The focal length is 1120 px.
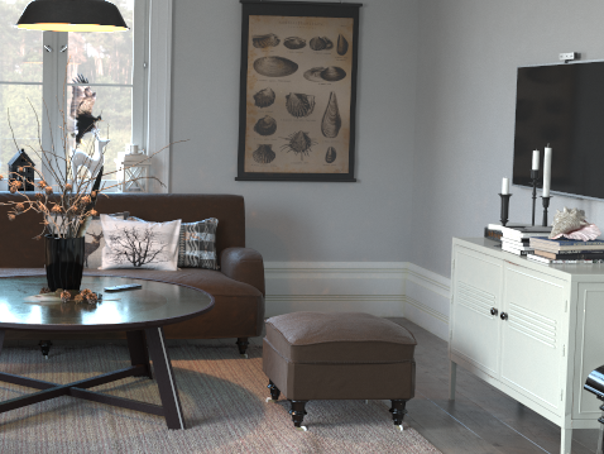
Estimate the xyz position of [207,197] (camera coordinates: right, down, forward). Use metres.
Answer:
(-0.55, -0.17, 6.50)

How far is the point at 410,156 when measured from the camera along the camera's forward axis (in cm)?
738

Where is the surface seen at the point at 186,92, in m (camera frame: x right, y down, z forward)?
(-0.72, -0.84, 6.98)

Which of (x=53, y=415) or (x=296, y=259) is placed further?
(x=296, y=259)

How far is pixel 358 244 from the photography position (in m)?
7.36

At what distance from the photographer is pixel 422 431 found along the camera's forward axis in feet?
15.8

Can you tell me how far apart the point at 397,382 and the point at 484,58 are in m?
2.29

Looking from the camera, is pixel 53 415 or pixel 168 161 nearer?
pixel 53 415

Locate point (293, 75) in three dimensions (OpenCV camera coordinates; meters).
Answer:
(-0.05, -0.96, 7.09)

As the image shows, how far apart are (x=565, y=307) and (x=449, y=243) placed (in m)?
2.55

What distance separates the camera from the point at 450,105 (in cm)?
676

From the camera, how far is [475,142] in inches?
252

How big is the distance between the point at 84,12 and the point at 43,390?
5.55 ft

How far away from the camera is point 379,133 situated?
7.31m

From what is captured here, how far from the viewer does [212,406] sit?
4981 mm

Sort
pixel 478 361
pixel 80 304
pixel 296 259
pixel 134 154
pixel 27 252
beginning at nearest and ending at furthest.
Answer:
pixel 80 304, pixel 478 361, pixel 27 252, pixel 134 154, pixel 296 259

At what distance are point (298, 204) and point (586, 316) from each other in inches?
126

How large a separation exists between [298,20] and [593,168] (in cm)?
260

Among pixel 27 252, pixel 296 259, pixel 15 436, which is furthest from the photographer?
pixel 296 259

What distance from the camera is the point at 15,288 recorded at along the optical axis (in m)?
5.02

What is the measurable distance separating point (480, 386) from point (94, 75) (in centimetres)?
302

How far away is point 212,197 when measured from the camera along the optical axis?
651cm

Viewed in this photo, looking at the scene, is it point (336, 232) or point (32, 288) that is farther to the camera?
point (336, 232)
